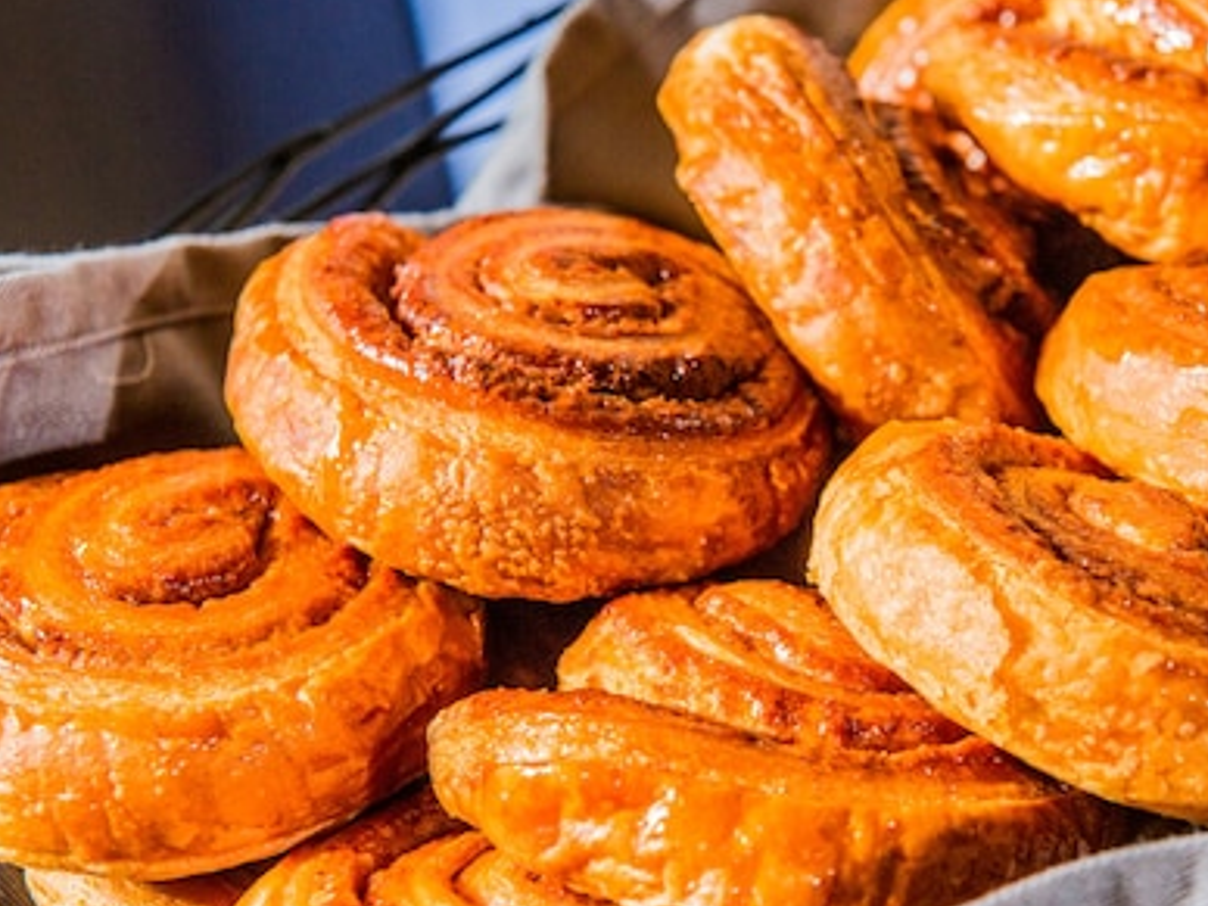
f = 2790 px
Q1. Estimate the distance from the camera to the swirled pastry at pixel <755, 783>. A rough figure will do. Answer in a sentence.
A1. Looking through the camera, the swirled pastry at pixel <755, 783> is about 40 centimeters away.

